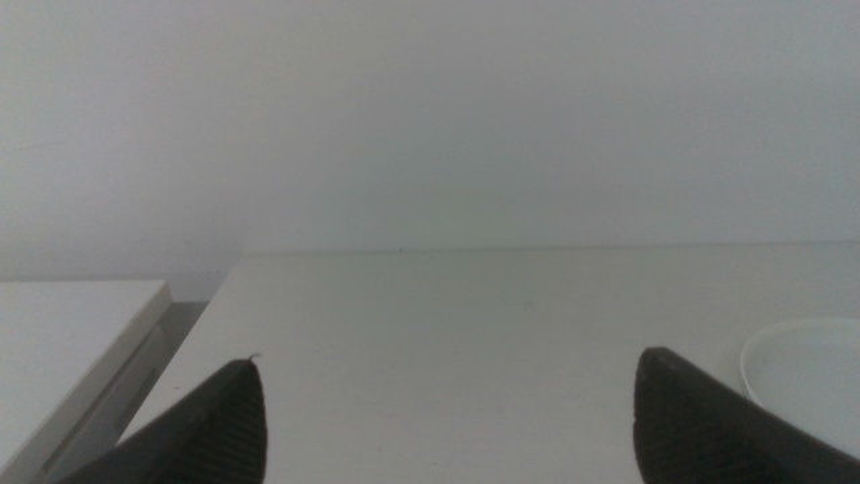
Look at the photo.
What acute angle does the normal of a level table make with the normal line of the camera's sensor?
~65°

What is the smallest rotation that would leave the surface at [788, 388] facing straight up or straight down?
~2°

